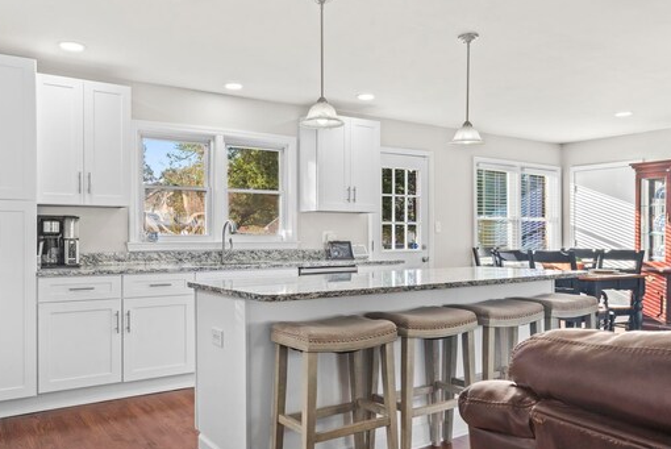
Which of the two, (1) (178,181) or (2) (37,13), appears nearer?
(2) (37,13)

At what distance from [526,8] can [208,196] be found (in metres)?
3.00

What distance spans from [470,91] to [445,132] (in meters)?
1.66

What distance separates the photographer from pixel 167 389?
4.17 meters

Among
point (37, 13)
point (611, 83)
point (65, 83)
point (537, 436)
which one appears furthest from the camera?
point (611, 83)

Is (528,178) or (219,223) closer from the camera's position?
(219,223)

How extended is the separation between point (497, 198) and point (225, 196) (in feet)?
12.3

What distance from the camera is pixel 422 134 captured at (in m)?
6.53

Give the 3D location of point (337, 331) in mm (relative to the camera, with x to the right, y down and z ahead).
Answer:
(7, 441, 2346)

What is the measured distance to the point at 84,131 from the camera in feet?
13.5

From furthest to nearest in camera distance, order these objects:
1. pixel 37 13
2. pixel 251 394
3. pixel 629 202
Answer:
pixel 629 202 → pixel 37 13 → pixel 251 394

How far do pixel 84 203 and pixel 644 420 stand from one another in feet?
13.0

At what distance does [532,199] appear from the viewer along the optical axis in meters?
7.67

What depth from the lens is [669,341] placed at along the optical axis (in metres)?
1.01

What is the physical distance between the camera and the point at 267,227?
5398 millimetres

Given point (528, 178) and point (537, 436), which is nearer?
point (537, 436)

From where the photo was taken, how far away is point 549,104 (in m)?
5.66

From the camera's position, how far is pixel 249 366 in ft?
8.15

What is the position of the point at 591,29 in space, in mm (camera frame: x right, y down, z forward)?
(1589, -1209, 3644)

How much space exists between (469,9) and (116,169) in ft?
8.86

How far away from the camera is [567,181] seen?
310 inches

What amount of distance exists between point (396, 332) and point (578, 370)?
58.6 inches

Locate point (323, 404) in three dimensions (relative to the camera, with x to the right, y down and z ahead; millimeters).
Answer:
(-60, 863, 2703)
